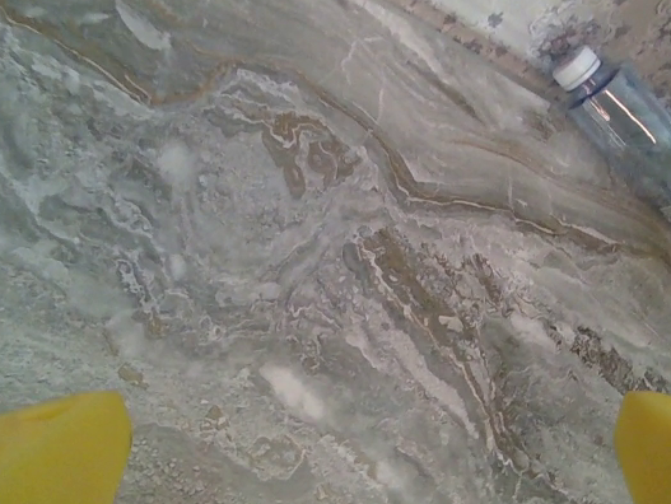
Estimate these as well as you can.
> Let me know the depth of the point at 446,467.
That's 23.5 centimetres.
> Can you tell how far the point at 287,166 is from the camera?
Close to 24.8 centimetres.
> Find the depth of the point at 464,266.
28.3 centimetres or so.
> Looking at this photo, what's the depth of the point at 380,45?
Maybe 31.1 centimetres.
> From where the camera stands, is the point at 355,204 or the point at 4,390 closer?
The point at 4,390 is closer to the camera.
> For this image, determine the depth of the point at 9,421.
Roughly 8.1 centimetres from the viewpoint.
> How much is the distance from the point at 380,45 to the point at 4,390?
They're about 26.4 centimetres apart.
